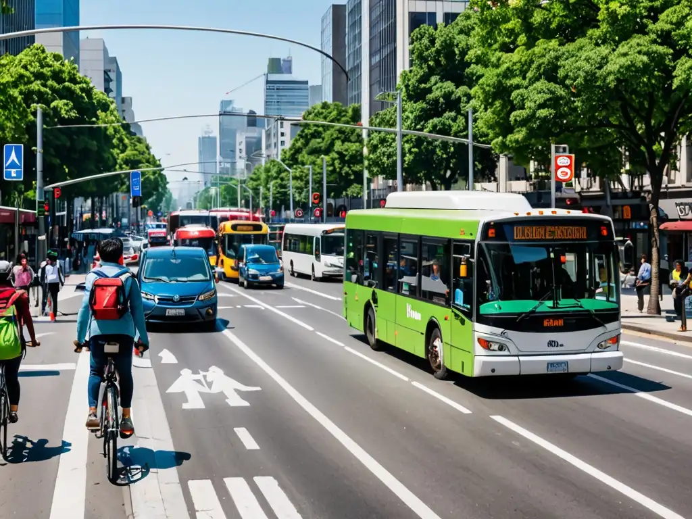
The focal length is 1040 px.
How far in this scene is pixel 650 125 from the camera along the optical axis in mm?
26844

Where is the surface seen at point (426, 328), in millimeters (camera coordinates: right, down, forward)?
(1220, 1047, 15742)

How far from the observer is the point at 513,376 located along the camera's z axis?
1561cm

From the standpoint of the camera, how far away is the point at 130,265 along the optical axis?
61188mm

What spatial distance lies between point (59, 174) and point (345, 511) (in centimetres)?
5834

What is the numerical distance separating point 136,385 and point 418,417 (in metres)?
4.55

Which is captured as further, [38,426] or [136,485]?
[38,426]

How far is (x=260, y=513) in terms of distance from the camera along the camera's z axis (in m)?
7.87

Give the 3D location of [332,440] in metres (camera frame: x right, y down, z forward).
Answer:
(-0.14, 1.87, 10.77)

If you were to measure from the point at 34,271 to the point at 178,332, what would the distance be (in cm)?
2355

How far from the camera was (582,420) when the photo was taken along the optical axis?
11969 millimetres

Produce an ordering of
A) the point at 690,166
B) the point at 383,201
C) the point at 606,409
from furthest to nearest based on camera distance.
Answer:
the point at 383,201 > the point at 690,166 > the point at 606,409

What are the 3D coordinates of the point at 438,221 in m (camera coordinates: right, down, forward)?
(1.37, -0.56, 15.42)

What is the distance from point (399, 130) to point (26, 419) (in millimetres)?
29131

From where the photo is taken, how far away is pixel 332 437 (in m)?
10.9

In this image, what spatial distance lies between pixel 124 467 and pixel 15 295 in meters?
1.89

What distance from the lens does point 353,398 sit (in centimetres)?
1360

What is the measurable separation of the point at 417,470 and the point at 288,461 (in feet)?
4.00

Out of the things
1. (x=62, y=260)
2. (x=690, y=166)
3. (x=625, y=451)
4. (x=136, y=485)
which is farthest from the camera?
(x=62, y=260)

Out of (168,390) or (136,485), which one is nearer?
(136,485)

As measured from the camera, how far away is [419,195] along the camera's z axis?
711 inches

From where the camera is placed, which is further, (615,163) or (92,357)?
(615,163)

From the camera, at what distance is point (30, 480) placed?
8875 millimetres
